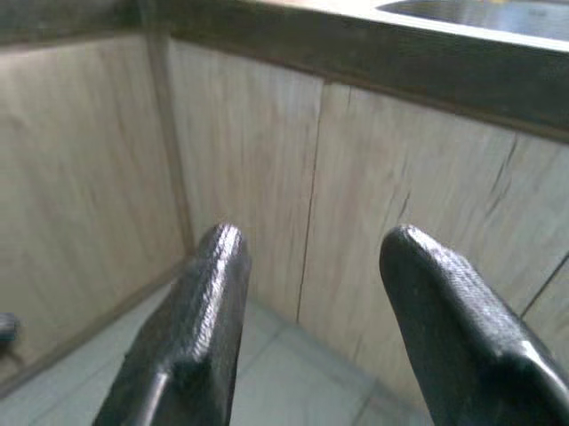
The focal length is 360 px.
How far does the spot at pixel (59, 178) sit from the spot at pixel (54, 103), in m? 0.15 meters.
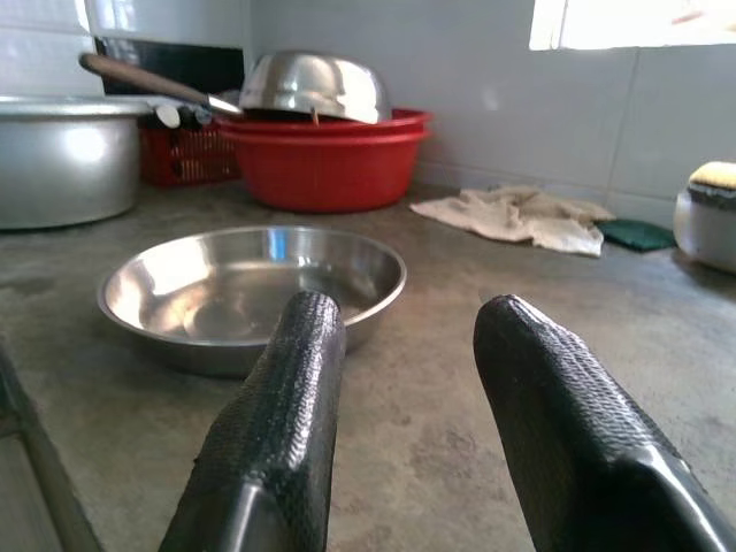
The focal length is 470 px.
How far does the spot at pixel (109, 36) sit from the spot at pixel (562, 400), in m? 0.94 meters.
